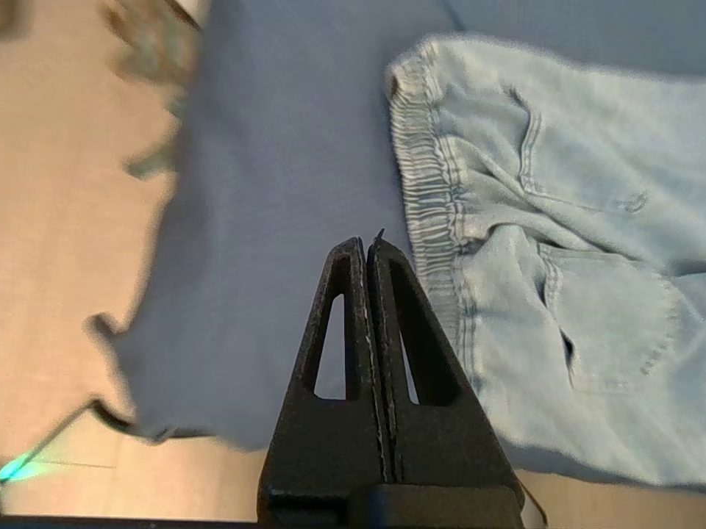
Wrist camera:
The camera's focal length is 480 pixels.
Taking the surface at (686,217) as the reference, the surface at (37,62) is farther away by 50.4 cm.
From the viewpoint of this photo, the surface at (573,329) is 40.1 cm away.
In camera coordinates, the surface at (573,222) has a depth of 42.9 cm.
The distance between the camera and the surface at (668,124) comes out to 51.5 cm.
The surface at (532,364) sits 35.9 cm from the camera.
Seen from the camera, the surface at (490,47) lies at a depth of 44.3 cm.
